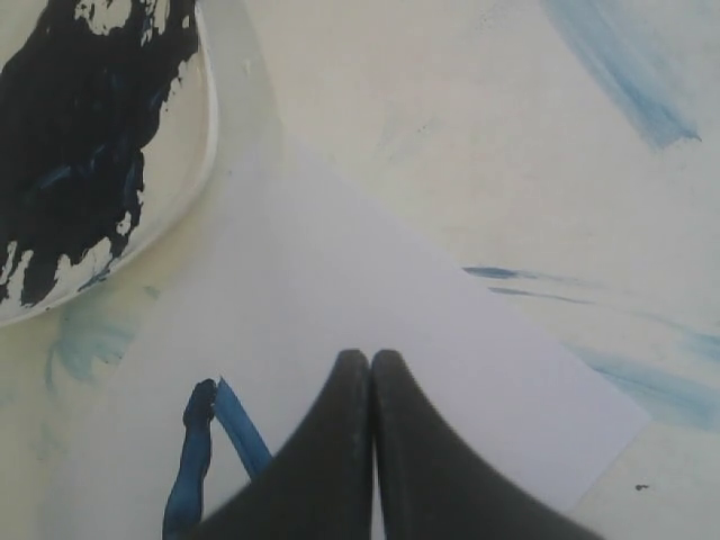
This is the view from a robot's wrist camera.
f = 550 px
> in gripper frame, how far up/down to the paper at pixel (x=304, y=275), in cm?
2.4 cm down
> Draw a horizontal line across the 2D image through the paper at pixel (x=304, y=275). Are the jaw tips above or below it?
below
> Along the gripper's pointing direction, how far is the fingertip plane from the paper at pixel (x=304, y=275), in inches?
4.9 in
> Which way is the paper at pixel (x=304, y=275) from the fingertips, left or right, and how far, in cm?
2.4 cm left
